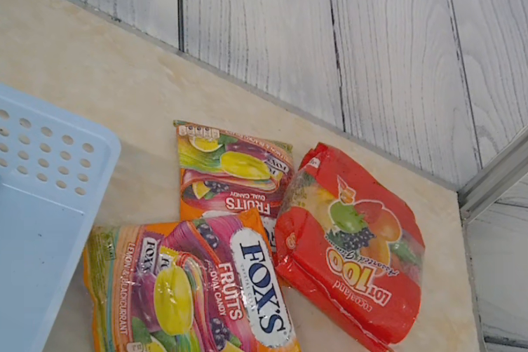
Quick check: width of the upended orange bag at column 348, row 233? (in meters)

0.15 meters

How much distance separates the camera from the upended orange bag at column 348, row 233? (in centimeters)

42 centimeters

